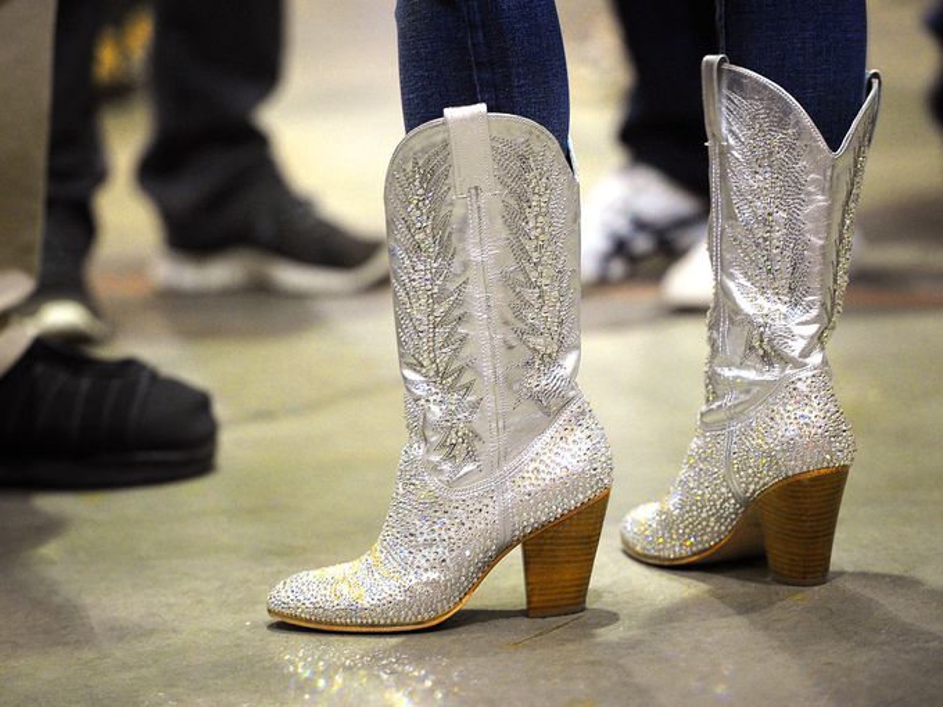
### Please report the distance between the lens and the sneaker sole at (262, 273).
Looks like 8.9 feet.

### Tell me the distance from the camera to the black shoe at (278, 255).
8.8 feet from the camera.

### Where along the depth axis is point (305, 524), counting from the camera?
5.9 feet from the camera.

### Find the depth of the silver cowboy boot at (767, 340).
Around 5.2 feet.

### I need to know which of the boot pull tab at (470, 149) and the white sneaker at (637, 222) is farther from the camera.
It's the white sneaker.

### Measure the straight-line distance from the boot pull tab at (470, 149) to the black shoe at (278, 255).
About 3.9 feet.

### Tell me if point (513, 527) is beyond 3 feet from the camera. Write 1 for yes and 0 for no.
1

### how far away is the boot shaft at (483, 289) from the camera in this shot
It's about 5.0 feet away.

